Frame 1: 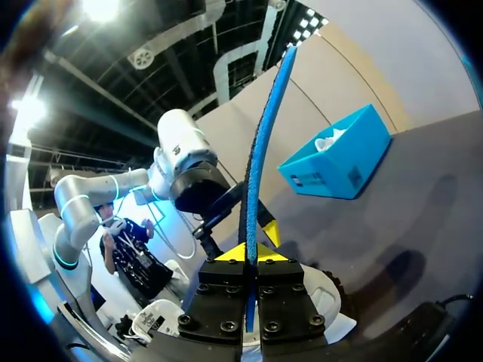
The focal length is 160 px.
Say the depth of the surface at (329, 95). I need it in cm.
160 cm
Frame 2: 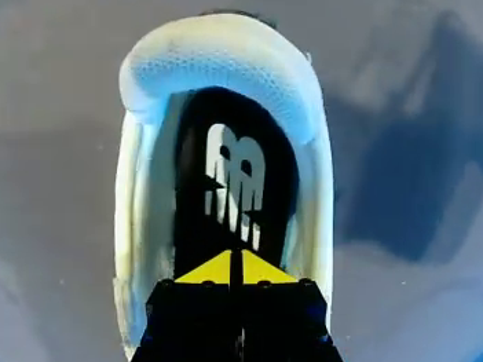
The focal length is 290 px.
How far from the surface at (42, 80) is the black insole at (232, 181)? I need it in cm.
15 cm
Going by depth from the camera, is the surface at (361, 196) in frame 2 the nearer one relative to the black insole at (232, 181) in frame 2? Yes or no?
No
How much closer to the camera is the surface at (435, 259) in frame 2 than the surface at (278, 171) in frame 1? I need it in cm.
174 cm
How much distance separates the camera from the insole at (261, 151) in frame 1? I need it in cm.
9 cm
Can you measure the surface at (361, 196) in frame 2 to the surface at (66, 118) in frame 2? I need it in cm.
20 cm
